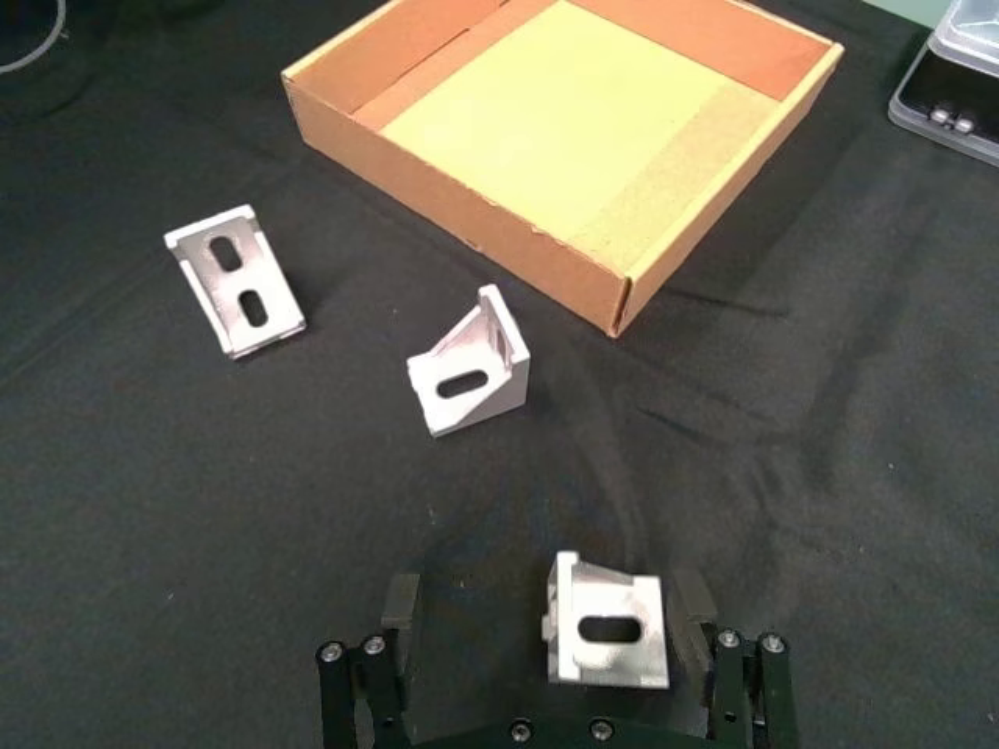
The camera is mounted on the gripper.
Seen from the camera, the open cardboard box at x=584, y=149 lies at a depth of 12.8 inches.
